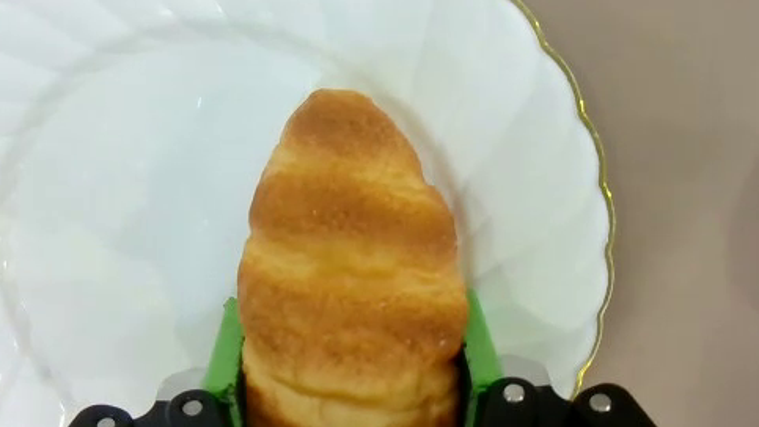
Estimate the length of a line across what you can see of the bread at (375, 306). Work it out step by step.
Real size ≈ 4.9 cm
Edge pixels: (238, 306), (469, 306)
Size in the image = 469 - 238 = 231 px
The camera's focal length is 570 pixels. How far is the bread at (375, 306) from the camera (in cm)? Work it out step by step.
Distance = focal length · real size / size in the image = 570 · 4.9 / 231 = 12.1 cm
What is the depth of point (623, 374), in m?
0.165
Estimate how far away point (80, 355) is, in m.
0.169
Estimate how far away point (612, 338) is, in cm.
16.2
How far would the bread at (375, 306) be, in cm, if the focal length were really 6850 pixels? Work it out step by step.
Distance = focal length · real size / size in the image = 6850 · 4.9 / 231 = 145.3 cm
